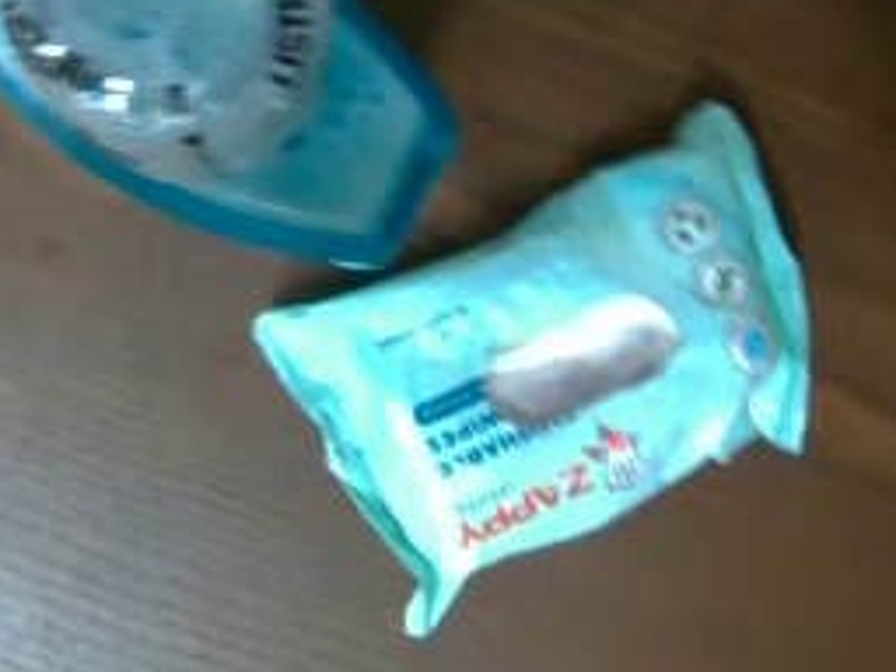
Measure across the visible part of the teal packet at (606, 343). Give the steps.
True size: about 11.7 cm
Endpoints: (339, 476), (791, 252)
Apparent size = sqrt((791 - 339)^2 + (476 - 252)^2) = 504 px
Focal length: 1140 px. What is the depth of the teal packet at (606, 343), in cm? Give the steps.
Distance from the camera = focal length * true size / apparent size = 1140 * 11.7 / 504 = 26.5 cm
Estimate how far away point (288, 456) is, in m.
0.281
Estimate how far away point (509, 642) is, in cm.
28.6
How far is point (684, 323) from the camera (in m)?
0.253
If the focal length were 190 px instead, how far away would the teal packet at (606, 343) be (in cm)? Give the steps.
Distance from the camera = focal length * true size / apparent size = 190 * 11.7 / 504 = 4.4 cm
